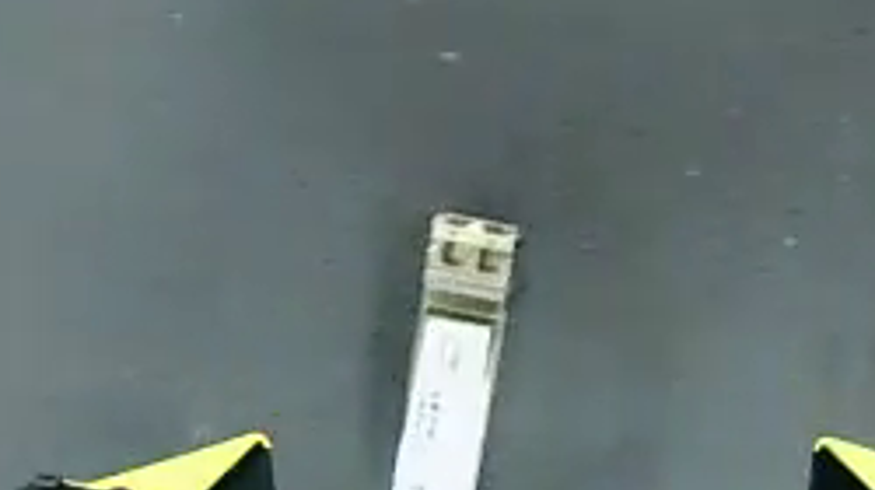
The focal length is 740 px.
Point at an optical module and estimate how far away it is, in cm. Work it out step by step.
Location: (453, 369)
Edges: (410, 363), (496, 377)
Size in pixels = √((496 − 410)² + (377 − 363)²) = 87 px
Actual size ≈ 1.5 cm
Depth = focal length × actual size ÷ size in pixels = 740 × 1.5 ÷ 87 = 12.8 cm
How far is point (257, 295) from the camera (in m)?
0.127
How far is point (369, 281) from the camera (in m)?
0.126
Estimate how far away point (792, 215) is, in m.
0.122
